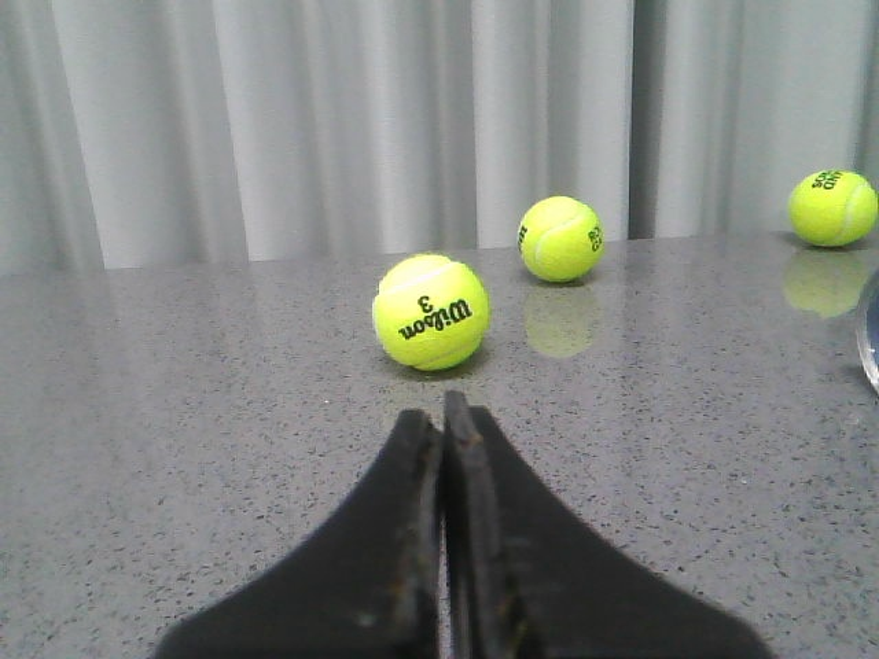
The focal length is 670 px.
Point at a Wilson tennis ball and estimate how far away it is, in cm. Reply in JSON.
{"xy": [559, 229], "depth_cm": 51.0}
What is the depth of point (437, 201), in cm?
67.0
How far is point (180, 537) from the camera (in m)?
0.267
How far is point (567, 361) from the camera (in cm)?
39.7
